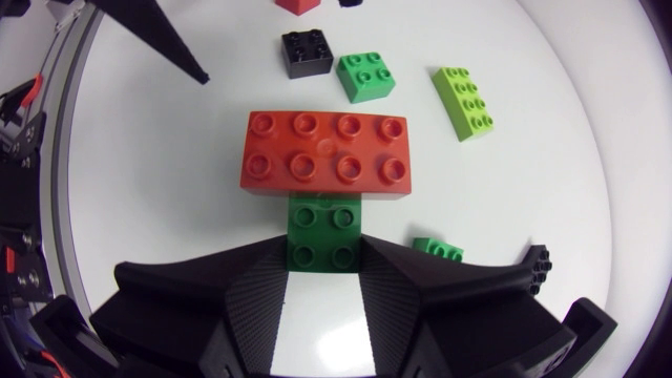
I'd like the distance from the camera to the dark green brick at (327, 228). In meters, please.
Roughly 0.097 m from the viewpoint.
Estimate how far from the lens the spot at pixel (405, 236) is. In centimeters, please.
It's 15.1 cm away.
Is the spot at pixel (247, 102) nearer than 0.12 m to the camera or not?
No.
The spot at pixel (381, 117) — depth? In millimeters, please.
Around 87 mm.
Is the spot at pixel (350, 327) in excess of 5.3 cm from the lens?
Yes.
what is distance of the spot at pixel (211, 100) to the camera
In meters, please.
I'd estimate 0.151 m.
